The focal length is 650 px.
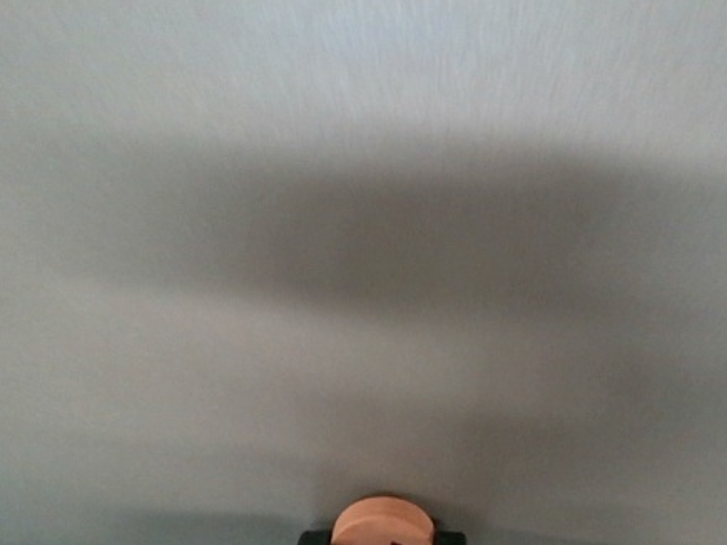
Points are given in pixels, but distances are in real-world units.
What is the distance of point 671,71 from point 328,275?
0.08 m

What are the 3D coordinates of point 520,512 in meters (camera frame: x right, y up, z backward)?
(0.038, -0.058, -0.150)

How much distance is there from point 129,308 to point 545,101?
0.10 meters

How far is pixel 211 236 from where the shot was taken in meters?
0.14

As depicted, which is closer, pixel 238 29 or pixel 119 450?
pixel 238 29

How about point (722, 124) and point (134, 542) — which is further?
point (134, 542)

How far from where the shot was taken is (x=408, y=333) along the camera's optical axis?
0.14 metres

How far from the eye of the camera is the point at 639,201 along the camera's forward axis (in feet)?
0.42

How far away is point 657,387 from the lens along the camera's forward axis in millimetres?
138

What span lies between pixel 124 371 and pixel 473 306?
81mm

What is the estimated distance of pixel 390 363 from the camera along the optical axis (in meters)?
0.14

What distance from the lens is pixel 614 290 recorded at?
13.4cm

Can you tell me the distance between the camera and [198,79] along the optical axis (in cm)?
13.3

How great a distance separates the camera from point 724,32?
12.0cm

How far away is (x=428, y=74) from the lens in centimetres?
12.8

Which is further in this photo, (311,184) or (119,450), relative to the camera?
(119,450)

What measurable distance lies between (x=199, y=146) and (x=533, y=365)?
0.276 ft

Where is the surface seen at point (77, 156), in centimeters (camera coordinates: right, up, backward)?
(-5.8, 2.3, -14.0)

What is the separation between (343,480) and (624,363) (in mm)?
71

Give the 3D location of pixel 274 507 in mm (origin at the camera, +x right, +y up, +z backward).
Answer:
(-22, -58, -157)

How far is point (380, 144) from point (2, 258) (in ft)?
0.28
